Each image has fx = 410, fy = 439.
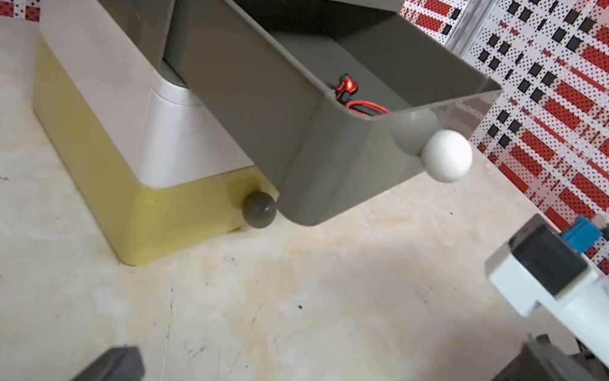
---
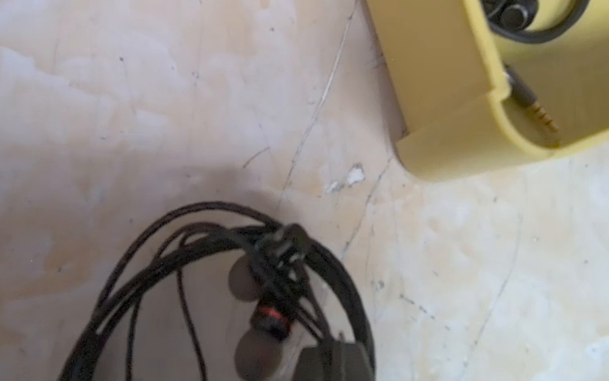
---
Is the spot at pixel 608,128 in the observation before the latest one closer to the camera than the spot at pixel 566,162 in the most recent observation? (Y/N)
N
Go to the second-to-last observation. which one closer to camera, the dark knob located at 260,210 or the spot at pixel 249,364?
the spot at pixel 249,364
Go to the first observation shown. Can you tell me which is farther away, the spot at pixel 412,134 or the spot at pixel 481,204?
the spot at pixel 481,204
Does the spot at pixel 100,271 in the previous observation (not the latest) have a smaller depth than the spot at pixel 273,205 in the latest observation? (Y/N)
N
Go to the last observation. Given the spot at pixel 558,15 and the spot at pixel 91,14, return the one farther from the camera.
the spot at pixel 558,15
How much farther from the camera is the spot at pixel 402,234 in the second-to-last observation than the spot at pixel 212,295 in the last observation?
13.2 inches
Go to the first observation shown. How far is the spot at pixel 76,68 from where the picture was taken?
11.9 inches
